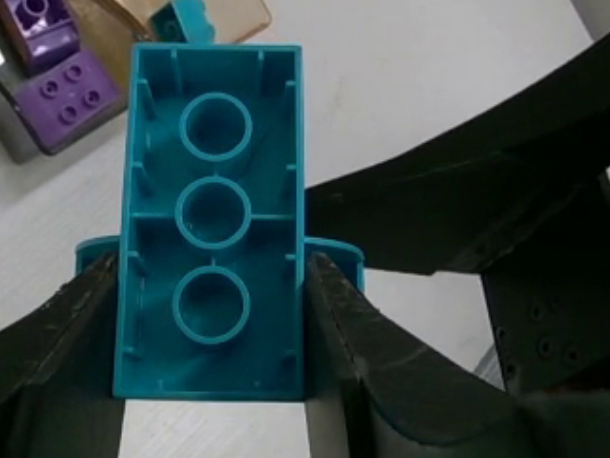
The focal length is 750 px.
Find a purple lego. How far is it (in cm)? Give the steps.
Position in the image: (73, 97)
Endpoints: (28, 127), (105, 74)
Apparent span = √((105 - 28)² + (127 - 74)²) = 93 px
Actual span ≈ 5.1 cm
Depth = focal length × actual span / apparent span = 750 × 5.1 / 93 = 41.1 cm
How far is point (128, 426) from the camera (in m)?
0.424
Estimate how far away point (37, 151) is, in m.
0.390
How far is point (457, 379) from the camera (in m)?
0.083
